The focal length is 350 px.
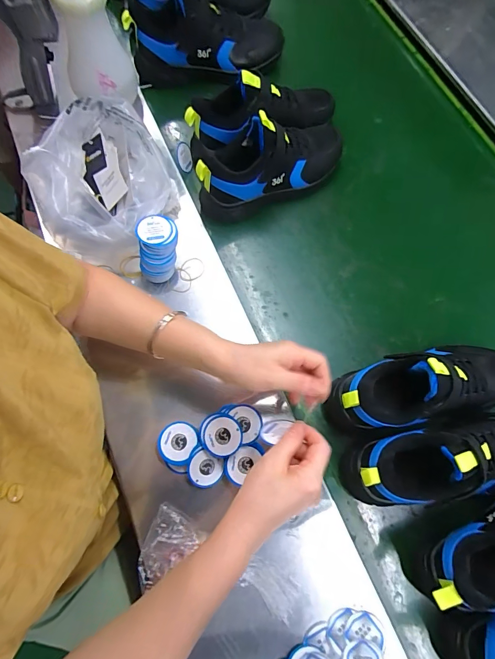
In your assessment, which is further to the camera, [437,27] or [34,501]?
[437,27]

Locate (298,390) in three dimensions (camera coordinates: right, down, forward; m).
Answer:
(0.055, 0.065, 0.380)

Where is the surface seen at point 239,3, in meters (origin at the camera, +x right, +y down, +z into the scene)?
(-0.015, -0.626, 0.677)

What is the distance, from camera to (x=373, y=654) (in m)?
0.399

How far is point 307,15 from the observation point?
79.0 cm

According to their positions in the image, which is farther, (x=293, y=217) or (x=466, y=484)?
(x=293, y=217)

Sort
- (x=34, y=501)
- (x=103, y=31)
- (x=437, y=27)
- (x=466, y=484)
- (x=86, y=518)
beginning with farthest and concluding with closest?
1. (x=437, y=27)
2. (x=103, y=31)
3. (x=466, y=484)
4. (x=86, y=518)
5. (x=34, y=501)

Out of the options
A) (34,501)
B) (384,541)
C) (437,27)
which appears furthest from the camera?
(437,27)

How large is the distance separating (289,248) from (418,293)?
0.223 m

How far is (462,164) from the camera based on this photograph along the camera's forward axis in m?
0.666

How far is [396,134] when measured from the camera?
26.90 inches

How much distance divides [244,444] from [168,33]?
714 millimetres

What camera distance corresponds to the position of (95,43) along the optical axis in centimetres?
54.3

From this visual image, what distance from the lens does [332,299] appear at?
567 millimetres

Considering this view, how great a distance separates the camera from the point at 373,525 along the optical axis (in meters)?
0.467

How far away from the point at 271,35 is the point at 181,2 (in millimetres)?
190

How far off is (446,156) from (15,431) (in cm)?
79.8

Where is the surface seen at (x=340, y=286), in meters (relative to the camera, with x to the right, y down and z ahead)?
(0.151, -0.070, 0.574)

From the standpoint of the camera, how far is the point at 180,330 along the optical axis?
1.303 feet

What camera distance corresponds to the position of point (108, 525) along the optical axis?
18.63 inches

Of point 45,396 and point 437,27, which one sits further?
point 437,27

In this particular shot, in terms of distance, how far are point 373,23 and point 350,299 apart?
0.679 metres

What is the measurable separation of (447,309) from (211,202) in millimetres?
422
